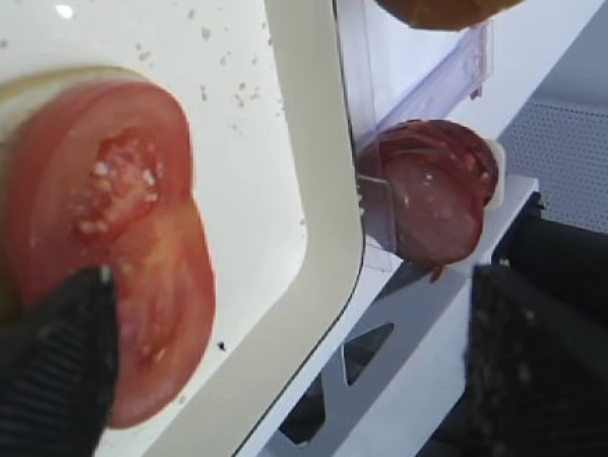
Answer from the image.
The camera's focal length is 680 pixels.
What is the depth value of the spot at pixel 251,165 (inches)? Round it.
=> Roughly 10in
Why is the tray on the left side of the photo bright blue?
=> The tray on the left is not bright blue; it is white or cream in colour.
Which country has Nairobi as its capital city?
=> Nairobi is the capital city of Kenya.
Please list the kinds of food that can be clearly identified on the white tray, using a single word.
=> Tomato
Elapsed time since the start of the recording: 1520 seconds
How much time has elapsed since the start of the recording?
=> A total of 1520 seconds has elapsed since the start of the recording.
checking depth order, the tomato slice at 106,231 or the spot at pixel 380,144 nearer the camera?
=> The tomato slice at 106,231
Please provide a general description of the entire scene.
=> The photo shows a close view of a pale tray holding red tomato slices and scattered crumbs. To the right, round reddish slices that resemble cured meat sit in a clear holder on a white structure. Dark, blurred gripper fingers appear at the lower left and lower right edges.
